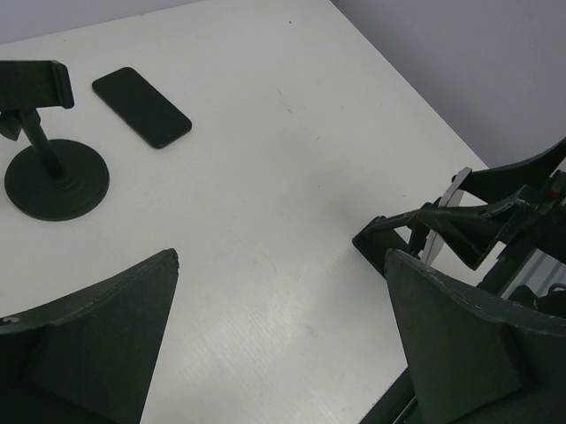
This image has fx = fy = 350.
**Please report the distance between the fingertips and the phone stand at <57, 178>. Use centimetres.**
38.7 centimetres

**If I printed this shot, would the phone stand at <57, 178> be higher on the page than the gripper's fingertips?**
yes

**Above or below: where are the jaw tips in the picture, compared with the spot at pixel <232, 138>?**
below

